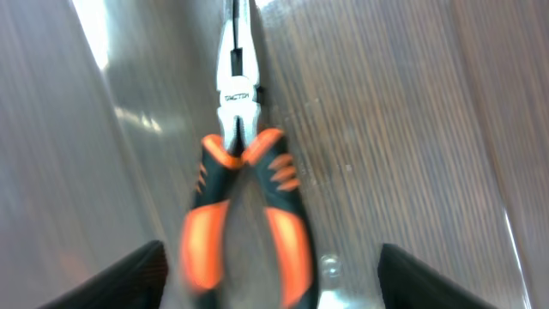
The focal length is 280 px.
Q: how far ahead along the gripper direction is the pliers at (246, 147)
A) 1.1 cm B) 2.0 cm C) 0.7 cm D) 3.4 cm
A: D
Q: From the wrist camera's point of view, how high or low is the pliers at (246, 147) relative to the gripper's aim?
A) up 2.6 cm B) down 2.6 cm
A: A
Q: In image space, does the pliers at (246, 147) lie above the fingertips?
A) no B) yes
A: B
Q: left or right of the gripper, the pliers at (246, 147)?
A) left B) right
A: A
